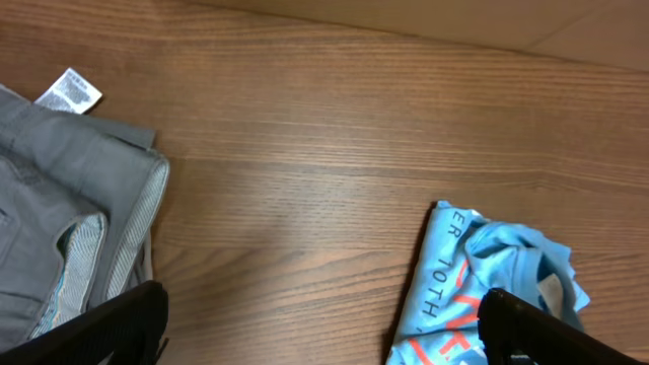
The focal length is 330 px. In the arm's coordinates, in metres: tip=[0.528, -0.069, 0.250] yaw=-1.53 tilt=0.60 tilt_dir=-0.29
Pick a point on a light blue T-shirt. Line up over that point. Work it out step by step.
Light blue T-shirt: at (481, 253)
Where the gripper would land: (269, 240)
Offset right in the picture ≈ 0.217 m
Offset up in the picture ≈ -0.012 m
Picture right, in the arm's axes = (cos(yaw), sin(yaw)) = (cos(-1.53), sin(-1.53)) = (0.041, -0.999)
Picture up, in the arm's axes = (-sin(yaw), cos(yaw)) = (0.999, 0.041)
Move = offset right × picture right + offset up × picture up = 0.217 × (0.041, -0.999) + (-0.012) × (0.999, 0.041) = (-0.003, -0.217) m
Goal = tip + move = (0.528, -0.069) + (-0.003, -0.217) = (0.525, -0.286) m
Distance to move = √((-0.003)² + (-0.217)²) = 0.217 m
Lined up already (within 0.02 m)? 0.217 ≥ 0.02, so no
